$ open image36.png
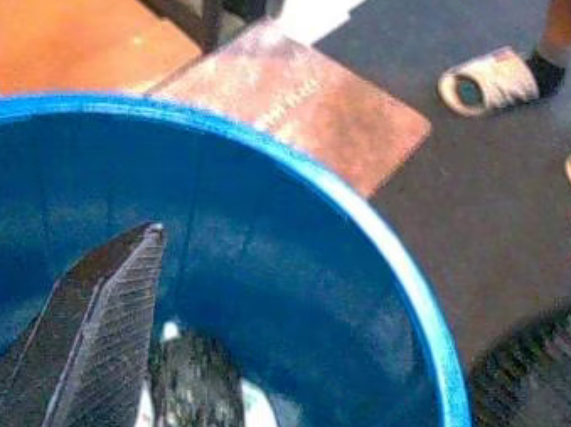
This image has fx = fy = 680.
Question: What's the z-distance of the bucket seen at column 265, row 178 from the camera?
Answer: 35.5 centimeters.

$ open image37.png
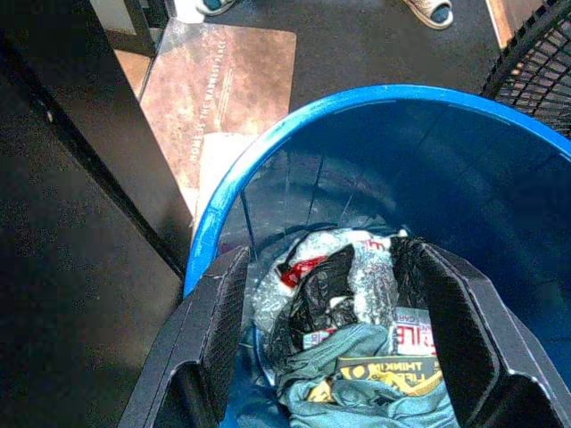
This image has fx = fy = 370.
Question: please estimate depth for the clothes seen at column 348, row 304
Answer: 38.4 centimeters.

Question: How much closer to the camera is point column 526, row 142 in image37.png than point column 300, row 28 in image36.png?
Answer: 96.6 centimeters.

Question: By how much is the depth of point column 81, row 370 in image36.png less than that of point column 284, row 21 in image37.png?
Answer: 99.0 centimeters.

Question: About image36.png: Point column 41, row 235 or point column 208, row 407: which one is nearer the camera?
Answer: Point column 41, row 235.

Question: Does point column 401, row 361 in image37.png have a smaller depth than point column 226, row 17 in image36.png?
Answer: Yes.

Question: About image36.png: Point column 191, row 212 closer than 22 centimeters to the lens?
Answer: No.

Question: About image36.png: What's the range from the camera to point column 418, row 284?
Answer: 31.2 centimeters.

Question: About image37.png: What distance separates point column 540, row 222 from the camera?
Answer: 30.6 centimeters.

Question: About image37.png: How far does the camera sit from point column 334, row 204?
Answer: 40.4 centimeters.

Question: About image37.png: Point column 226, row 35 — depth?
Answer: 103.0 centimeters.

